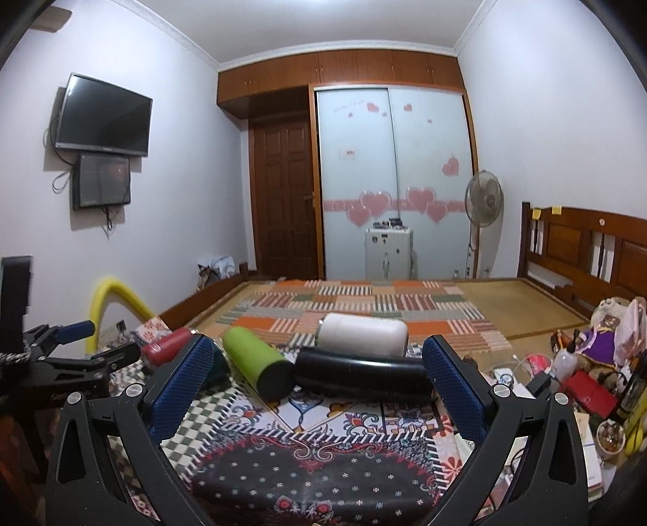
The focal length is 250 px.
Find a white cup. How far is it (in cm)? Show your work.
Pixel: (364, 334)
Endpoints: (316, 331), (408, 341)
Span in pixels = √((408 − 316)² + (341 − 331)²) = 93 px
Physical span ≈ 14.0 cm
Depth = focal length × physical span ÷ span in pixels = 250 × 14.0 ÷ 93 = 37.6 cm
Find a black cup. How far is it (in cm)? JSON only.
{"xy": [364, 376], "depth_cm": 28.5}
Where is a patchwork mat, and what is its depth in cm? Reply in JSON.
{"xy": [364, 308], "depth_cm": 108.4}
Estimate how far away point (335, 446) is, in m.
0.228
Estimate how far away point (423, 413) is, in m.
0.259
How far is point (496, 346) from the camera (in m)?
0.648
